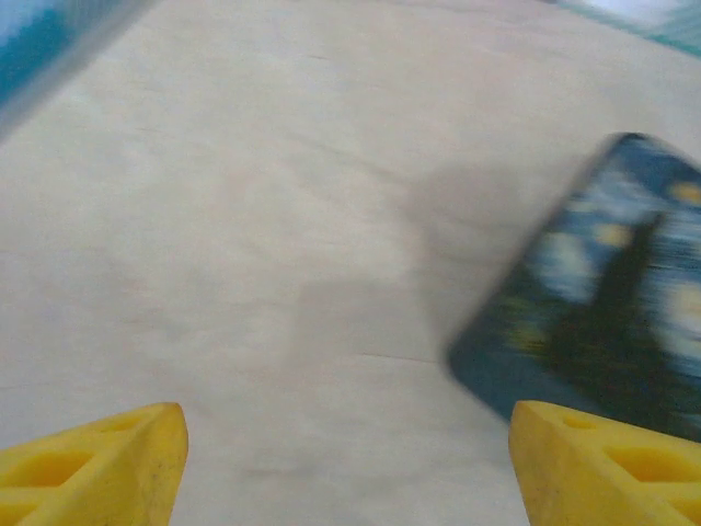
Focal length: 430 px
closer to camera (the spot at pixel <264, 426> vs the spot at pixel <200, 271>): the spot at pixel <264, 426>
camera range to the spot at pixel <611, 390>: 0.144 meters
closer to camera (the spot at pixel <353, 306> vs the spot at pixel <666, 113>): the spot at pixel <353, 306>
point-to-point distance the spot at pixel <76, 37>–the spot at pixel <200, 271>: 0.245 meters
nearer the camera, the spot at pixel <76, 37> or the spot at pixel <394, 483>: the spot at pixel <394, 483>
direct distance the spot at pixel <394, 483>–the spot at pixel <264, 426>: 0.066 meters
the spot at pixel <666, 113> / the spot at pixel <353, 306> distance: 0.279 meters
